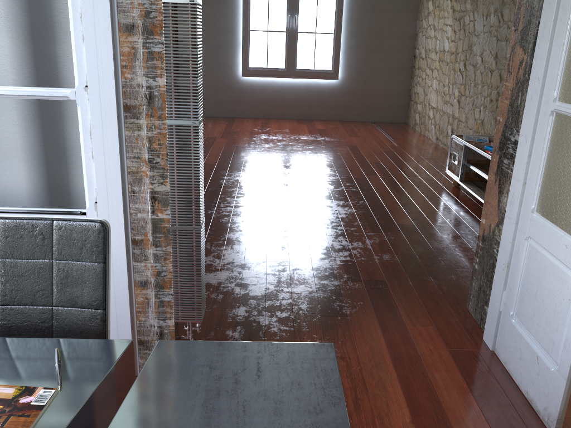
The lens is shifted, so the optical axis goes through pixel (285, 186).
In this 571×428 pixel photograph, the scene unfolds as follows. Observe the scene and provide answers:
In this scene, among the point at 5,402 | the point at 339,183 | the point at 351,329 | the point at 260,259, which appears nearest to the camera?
the point at 5,402

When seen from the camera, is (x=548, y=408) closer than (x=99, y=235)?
No

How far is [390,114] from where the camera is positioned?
8.38 meters

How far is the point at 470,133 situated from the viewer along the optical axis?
5709 millimetres

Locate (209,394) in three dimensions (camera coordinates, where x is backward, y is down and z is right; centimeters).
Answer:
(-105, 44, -16)

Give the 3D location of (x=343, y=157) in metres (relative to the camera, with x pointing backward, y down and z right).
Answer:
(-5.89, -0.35, 0.69)

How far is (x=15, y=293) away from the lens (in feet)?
4.22

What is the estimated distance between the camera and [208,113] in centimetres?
829

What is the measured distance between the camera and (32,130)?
2.11m

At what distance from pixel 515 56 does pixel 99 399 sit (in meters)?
2.12

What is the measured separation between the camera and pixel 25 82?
205 cm

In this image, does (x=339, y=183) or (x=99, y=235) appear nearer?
(x=99, y=235)

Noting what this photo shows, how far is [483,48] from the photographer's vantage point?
5.42 meters

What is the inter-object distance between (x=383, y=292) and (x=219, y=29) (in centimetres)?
618

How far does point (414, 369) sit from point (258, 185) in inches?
109

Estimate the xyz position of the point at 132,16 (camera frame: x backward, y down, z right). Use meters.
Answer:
(-1.64, -0.56, -0.51)

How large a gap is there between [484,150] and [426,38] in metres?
3.79

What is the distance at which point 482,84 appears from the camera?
5.45 m

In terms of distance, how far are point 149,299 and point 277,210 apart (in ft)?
7.08

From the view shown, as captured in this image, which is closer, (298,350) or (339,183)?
(298,350)

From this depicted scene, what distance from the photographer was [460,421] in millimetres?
1893

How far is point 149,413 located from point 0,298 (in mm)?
580

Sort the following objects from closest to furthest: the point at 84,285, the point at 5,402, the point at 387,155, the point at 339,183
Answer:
the point at 5,402
the point at 84,285
the point at 339,183
the point at 387,155
